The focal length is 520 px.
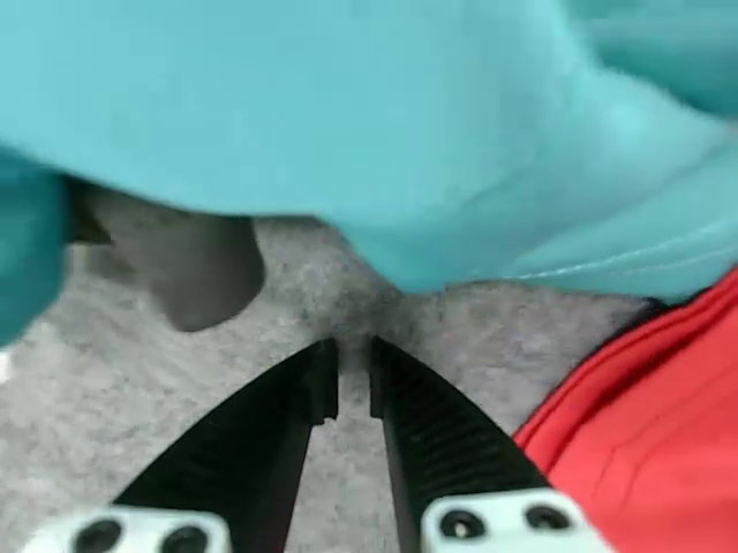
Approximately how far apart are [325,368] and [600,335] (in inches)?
2.74

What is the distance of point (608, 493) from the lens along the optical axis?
5.68 inches

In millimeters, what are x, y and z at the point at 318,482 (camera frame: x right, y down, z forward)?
(-11, 62, 157)

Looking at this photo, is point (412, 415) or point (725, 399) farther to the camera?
point (725, 399)

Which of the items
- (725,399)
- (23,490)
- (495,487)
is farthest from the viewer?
(23,490)

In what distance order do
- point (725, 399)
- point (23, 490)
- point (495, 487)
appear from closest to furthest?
1. point (495, 487)
2. point (725, 399)
3. point (23, 490)

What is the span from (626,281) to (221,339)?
0.097m

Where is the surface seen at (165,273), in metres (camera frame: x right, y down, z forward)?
(-0.038, 0.000, 0.105)

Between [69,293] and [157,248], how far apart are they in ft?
0.141

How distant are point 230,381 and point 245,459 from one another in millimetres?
55

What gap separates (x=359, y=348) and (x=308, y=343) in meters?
0.013

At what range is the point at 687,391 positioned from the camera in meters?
0.128

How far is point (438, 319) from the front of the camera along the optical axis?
0.438 feet

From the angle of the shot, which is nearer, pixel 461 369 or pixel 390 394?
pixel 390 394

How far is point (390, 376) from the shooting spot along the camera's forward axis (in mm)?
114

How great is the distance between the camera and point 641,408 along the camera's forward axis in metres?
0.131

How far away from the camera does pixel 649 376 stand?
0.127 meters

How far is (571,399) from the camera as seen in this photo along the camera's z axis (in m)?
0.136

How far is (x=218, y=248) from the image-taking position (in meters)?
0.107

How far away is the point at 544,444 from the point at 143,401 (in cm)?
10.9

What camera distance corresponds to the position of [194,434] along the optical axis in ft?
0.309

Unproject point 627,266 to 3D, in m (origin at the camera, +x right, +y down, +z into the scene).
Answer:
(0.057, -0.001, 0.110)

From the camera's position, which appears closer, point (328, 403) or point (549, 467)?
point (328, 403)
